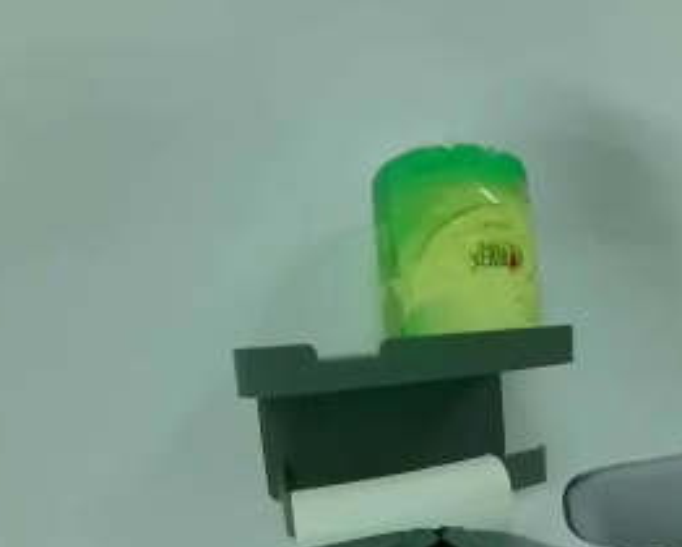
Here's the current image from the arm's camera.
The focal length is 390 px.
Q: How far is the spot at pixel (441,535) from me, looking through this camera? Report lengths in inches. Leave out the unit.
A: 3.4
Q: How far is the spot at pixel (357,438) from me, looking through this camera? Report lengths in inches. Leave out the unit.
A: 9.4
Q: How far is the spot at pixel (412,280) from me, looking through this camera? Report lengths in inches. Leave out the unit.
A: 7.4
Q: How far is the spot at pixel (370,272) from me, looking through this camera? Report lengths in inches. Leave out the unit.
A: 10.2
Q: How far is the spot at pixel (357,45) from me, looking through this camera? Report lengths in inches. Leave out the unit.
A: 11.2
